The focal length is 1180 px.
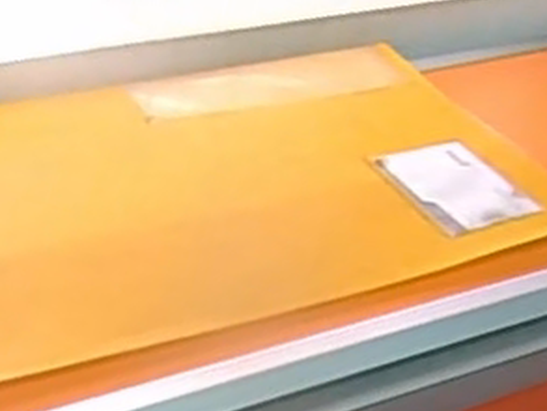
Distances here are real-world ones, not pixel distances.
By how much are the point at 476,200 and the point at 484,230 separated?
0.031 metres

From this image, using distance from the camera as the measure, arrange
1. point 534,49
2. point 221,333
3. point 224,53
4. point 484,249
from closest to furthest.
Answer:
point 221,333, point 484,249, point 224,53, point 534,49

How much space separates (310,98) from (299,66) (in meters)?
0.040

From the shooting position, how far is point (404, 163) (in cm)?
65.1

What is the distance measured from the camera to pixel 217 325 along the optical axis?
20.70 inches

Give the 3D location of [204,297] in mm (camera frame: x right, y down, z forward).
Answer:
(-31, 42, 540)

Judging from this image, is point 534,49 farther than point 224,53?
Yes

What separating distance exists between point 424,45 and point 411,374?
35.2 cm

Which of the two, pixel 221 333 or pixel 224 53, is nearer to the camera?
pixel 221 333

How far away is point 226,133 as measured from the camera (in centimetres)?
67.2

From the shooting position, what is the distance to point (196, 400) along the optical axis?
0.470 metres

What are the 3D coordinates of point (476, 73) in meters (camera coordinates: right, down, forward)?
(0.141, -0.091, 0.818)

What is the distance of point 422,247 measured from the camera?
1.898ft

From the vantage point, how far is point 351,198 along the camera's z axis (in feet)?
2.033

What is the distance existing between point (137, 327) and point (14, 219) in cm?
10.0

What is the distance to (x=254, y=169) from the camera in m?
0.640

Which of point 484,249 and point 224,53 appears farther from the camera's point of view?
point 224,53

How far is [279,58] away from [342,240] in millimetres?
203

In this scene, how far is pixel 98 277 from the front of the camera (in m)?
0.549

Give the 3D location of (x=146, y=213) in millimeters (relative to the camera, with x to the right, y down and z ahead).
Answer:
(-62, 4, 593)

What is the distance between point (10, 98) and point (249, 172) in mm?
154

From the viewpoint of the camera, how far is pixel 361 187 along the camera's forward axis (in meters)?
0.630

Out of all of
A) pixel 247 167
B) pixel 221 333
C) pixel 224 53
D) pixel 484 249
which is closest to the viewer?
pixel 221 333
